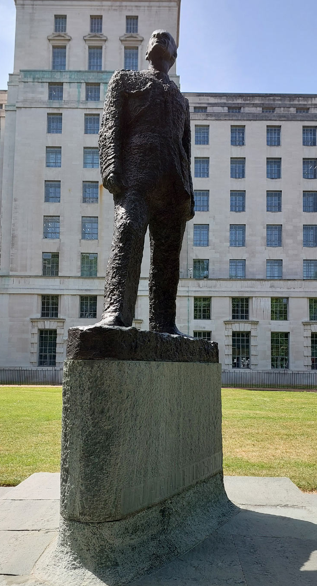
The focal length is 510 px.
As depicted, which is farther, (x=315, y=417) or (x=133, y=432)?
(x=315, y=417)

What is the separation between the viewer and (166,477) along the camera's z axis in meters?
3.79

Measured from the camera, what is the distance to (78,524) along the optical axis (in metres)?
3.18

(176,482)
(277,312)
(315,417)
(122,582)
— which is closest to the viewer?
(122,582)

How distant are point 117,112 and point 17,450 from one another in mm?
5887

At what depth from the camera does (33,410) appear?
561 inches

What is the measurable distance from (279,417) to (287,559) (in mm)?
10250

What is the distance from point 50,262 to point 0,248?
4335mm

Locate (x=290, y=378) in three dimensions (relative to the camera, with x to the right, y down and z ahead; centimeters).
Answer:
(960, 617, 3672)

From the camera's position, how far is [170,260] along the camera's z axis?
16.4 ft

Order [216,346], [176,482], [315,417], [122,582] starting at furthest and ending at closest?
[315,417] → [216,346] → [176,482] → [122,582]

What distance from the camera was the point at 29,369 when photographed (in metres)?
36.1

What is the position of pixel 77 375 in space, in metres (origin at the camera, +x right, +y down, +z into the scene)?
(-0.51, 0.53, 3.23)

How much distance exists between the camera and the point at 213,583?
3.08 metres

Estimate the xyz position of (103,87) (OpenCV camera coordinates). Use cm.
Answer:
(-447, -1664, 4138)

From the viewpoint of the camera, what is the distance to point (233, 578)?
10.4 ft

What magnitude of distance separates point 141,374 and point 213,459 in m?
1.73

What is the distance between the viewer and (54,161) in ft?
136

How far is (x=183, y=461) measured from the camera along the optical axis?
409 cm

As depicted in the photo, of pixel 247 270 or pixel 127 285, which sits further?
pixel 247 270

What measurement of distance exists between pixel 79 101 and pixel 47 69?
393 centimetres

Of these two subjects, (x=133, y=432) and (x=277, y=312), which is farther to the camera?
(x=277, y=312)

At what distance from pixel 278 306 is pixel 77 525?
3834cm
